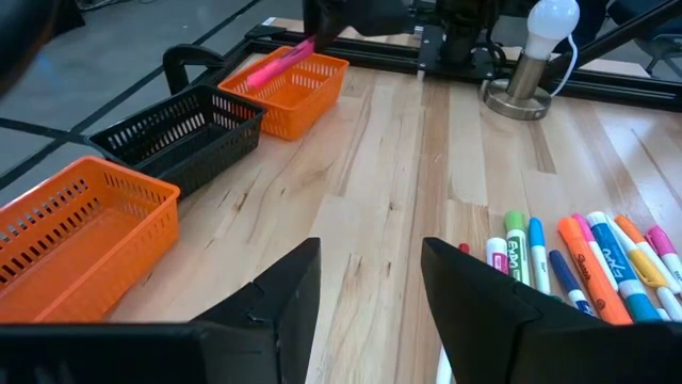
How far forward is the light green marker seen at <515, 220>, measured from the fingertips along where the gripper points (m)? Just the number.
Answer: 0.216
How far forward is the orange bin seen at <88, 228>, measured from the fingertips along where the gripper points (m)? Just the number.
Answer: 0.197
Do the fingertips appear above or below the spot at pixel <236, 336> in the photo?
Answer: above
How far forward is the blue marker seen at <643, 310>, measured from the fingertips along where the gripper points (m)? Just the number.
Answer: 0.132
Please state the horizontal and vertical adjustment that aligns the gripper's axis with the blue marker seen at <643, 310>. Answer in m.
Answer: 0.232 to the right / 0.127 down
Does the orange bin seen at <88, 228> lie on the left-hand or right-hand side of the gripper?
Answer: left
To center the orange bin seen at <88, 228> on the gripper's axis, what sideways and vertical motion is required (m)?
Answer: 0.253 to the left / 0.086 down
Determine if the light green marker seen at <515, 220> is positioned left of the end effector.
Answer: no
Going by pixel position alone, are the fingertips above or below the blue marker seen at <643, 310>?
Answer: above
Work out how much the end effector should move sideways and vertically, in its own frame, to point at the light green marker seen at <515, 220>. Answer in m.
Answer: 0.159 to the right / 0.084 down
